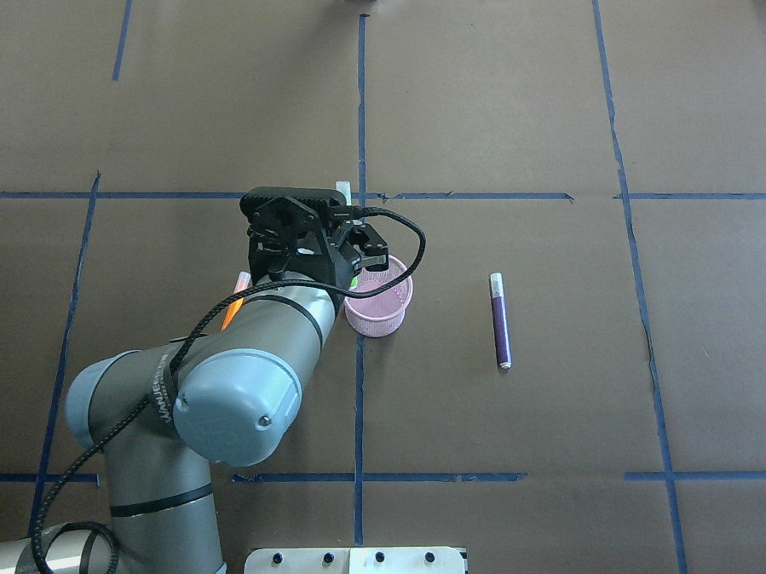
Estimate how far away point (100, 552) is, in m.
0.43
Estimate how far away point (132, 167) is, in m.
0.90
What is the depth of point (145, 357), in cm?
45.2
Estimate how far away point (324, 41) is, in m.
1.00
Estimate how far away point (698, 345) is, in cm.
82.1
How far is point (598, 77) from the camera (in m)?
0.98
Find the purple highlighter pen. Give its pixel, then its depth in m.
(497, 280), 0.851 m
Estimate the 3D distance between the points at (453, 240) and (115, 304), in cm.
48.8
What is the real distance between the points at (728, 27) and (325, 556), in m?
1.05
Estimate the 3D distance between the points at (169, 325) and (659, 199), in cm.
74.0
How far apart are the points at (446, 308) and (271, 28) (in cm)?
56.7
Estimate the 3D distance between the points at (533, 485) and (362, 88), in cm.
64.4
